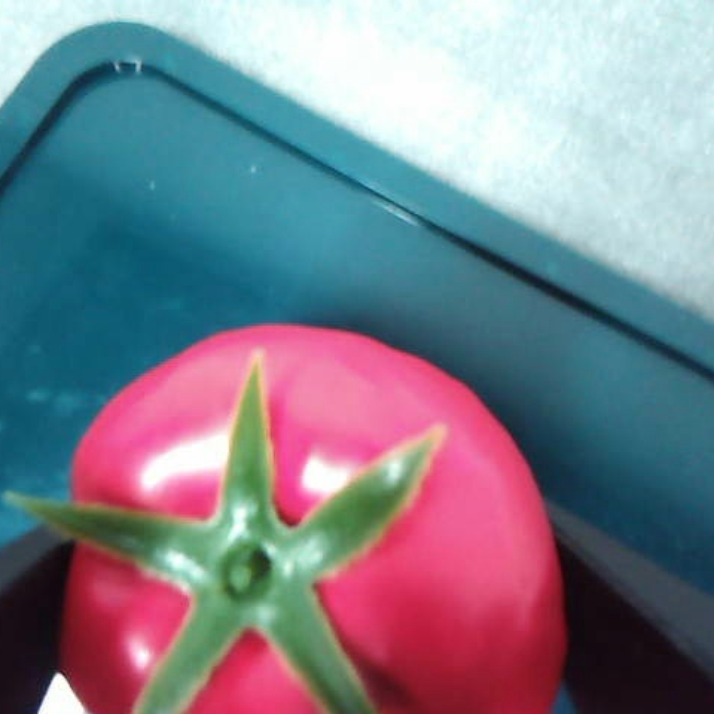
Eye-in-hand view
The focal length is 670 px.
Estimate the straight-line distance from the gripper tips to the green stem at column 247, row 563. Estimated at 47 millimeters.
